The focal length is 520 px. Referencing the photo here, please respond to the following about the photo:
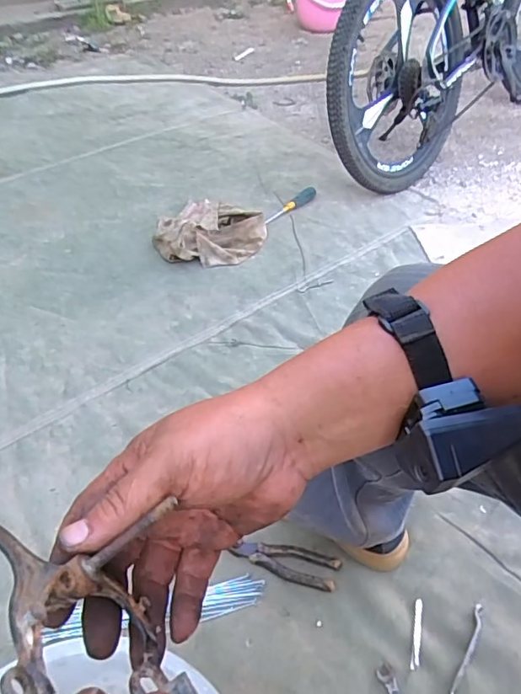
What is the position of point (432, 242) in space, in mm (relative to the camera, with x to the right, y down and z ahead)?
(408, -250, 1241)

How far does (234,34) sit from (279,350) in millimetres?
2016

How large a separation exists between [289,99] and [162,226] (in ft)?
3.23

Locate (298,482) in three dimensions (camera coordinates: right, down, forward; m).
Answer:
(0.020, 0.071, 0.274)

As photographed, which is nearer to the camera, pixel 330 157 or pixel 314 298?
pixel 314 298

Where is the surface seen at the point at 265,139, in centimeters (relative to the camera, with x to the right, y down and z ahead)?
(1.7, -65.9, 165.5)

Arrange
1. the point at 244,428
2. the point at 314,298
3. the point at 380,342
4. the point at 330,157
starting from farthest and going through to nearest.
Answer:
1. the point at 330,157
2. the point at 314,298
3. the point at 380,342
4. the point at 244,428

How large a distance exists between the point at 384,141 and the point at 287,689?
1.46 m

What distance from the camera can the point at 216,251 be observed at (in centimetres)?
119.2

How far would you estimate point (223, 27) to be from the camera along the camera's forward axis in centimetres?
248.3

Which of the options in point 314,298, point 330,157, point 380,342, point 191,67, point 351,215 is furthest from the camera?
point 191,67

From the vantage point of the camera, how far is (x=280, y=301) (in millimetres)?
1105

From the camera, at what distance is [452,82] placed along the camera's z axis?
125.6 cm

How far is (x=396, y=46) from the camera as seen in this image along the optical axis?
1.27m

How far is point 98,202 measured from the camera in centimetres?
137.4

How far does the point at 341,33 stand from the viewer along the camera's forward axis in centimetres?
107.0

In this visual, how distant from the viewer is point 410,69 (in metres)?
1.20

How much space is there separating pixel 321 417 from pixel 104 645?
15.0 centimetres

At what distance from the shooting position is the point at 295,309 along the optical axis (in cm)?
108.8

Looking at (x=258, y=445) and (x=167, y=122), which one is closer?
(x=258, y=445)

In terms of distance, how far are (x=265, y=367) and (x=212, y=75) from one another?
1.57 meters

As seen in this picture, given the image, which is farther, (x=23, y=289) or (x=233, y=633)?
(x=23, y=289)

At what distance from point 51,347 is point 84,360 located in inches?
2.84
